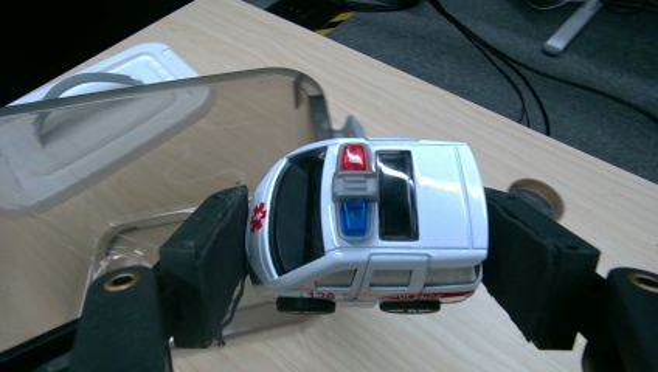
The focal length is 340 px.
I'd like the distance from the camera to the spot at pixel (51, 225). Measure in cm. 31.5 cm.
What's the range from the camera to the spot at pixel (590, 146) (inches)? 44.5 in.
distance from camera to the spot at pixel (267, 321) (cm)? 26.1 cm.
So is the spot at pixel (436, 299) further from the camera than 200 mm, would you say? Nope.
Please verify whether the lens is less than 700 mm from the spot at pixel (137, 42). Yep.
